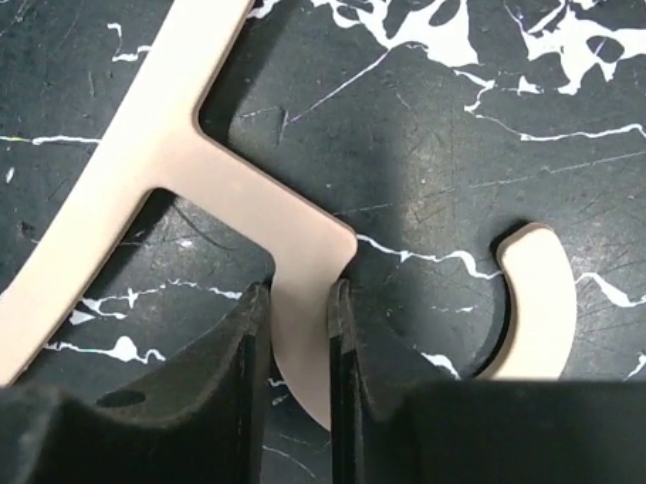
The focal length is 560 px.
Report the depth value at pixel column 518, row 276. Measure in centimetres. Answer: Around 14.3 cm.
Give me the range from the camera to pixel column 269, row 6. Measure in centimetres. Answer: Somewhere near 14.6 cm.
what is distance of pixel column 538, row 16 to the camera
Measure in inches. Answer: I'd estimate 5.6 in.
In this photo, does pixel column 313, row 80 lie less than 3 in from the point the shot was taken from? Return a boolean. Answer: False
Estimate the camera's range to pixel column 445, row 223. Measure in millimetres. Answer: Around 150 mm.
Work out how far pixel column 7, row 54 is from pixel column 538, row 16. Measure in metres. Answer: It comes to 0.142 m.
